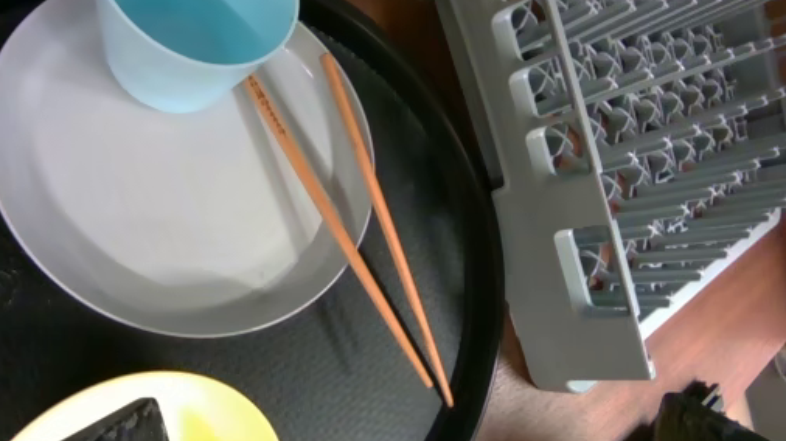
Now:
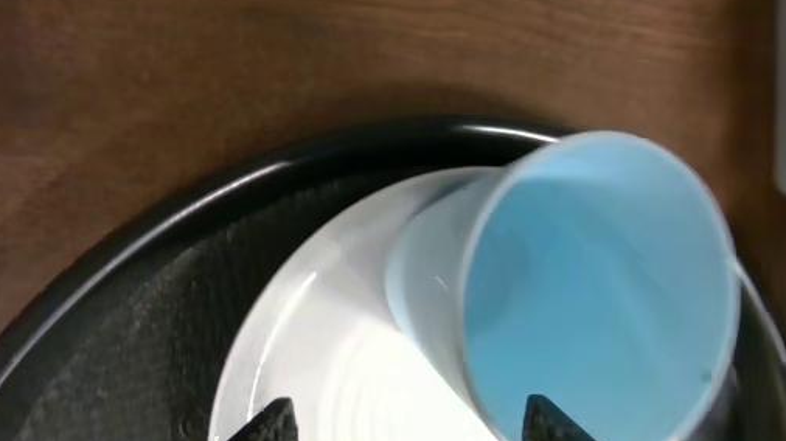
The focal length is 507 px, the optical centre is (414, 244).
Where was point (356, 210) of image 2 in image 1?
[61, 4]
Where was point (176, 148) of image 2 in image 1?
out of view
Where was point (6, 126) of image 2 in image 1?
out of view
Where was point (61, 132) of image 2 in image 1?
out of view
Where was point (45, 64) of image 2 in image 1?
out of view
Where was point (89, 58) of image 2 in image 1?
out of view
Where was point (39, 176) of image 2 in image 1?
out of view
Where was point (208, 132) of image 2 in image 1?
out of view
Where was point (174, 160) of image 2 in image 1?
out of view
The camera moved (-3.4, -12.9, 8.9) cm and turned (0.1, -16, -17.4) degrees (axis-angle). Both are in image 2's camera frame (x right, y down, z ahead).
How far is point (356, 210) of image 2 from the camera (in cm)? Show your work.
Same point in image 1: (61, 4)
Lens distortion: small
Without the rotation = (61, 4) rotated by (-0.1, 16, 17.4) degrees = (312, -31)
Shift in y = -31 - 210 = -241 px
Pixels from centre = -31 - 244 = -275 px
Depth = (focal length * move down - pixels from centre * move ahead) / shift = (507 * (-12.9) - (-275) * 8.9) / (-241) = (-6540.3 - (-2447.5)) / (-241) = -4092.8 / (-241) = 17.0 cm
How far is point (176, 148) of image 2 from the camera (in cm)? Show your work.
Same point in image 1: out of view, so can't triangulate
Depth by eye ~ 16.5 cm
